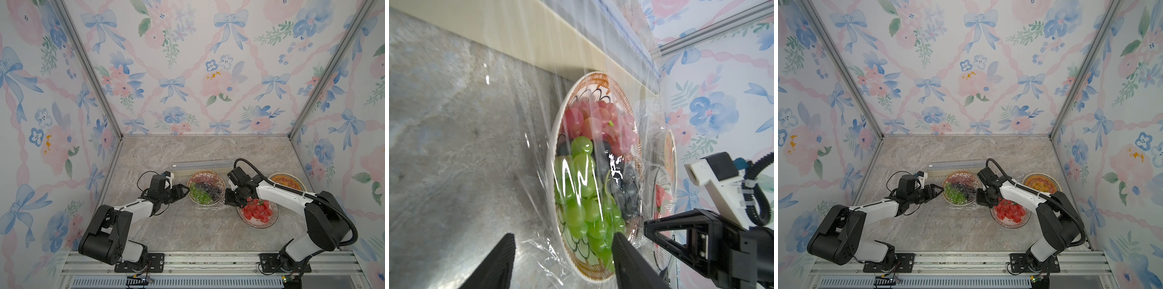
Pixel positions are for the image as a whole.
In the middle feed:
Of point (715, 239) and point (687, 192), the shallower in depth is point (715, 239).
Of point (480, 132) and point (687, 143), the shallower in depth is point (480, 132).
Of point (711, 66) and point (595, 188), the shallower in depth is point (595, 188).
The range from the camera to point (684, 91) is 28 inches.
